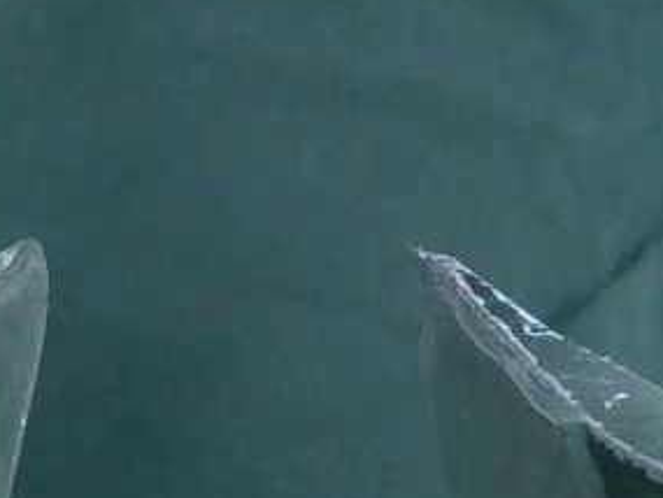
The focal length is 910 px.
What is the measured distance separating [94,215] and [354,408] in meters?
0.124

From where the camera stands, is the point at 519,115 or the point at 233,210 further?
the point at 519,115

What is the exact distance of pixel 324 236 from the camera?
0.349 m

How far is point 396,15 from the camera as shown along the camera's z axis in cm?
37.0

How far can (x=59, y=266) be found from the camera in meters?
0.294

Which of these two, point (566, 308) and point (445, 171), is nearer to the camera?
point (445, 171)

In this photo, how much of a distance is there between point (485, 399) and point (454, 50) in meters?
0.294

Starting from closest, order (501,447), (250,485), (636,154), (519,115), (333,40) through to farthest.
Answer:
(501,447), (250,485), (333,40), (519,115), (636,154)

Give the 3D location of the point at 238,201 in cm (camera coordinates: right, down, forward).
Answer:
(-3.4, -1.8, 33.0)

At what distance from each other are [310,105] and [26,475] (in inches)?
6.52

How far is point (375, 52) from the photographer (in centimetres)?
36.5

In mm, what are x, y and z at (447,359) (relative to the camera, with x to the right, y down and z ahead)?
(16, 16, 134)

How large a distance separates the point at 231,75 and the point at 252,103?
13 millimetres

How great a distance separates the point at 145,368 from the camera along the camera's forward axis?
1.013ft

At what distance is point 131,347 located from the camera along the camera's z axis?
1.005 feet

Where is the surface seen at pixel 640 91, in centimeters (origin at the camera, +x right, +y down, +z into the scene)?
(15.0, -7.7, 44.7)

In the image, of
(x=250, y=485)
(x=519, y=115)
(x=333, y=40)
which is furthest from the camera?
(x=519, y=115)

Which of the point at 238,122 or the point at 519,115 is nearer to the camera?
the point at 238,122

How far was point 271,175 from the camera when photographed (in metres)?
0.338

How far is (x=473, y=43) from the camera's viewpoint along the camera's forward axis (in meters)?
0.390

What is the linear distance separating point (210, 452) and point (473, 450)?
0.705ft

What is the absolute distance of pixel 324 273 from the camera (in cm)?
34.8

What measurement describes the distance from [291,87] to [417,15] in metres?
0.069
